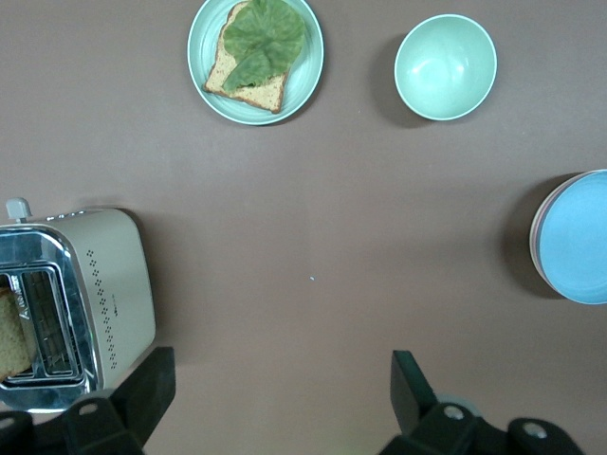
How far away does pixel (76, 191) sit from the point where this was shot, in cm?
Around 60.2cm

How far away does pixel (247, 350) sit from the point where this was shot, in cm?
Around 63.8cm

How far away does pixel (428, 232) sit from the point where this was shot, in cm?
Around 58.4cm

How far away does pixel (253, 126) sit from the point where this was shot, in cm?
Around 56.9cm

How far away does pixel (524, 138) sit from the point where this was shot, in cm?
Around 55.1cm

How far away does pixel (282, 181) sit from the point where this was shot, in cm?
Around 58.2cm

